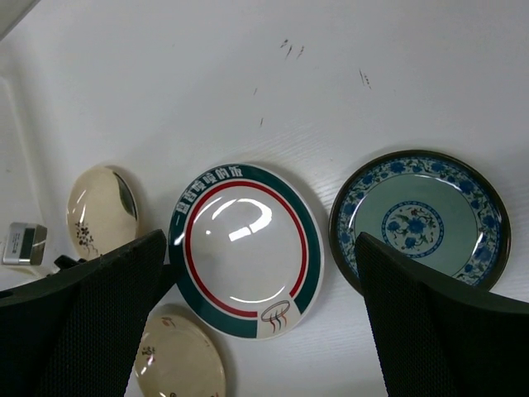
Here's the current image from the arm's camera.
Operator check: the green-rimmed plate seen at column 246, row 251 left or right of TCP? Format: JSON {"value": "left"}
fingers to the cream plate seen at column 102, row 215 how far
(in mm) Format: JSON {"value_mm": 414}
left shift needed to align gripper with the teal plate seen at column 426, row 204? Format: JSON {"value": false}
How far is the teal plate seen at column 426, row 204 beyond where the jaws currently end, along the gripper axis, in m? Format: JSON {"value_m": 0.103}
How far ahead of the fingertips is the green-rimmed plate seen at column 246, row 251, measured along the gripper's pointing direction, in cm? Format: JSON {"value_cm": 11.3}
